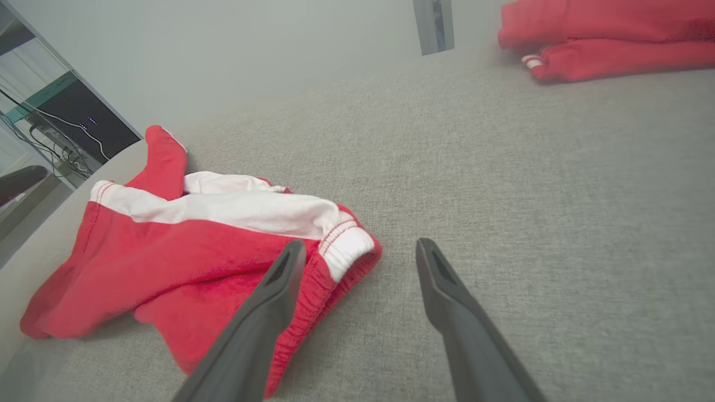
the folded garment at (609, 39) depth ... 181 mm.
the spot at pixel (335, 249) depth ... 115 mm.
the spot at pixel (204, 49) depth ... 660 mm.
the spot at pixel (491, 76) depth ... 230 mm.
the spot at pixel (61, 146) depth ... 1303 mm.
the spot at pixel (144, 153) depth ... 447 mm.
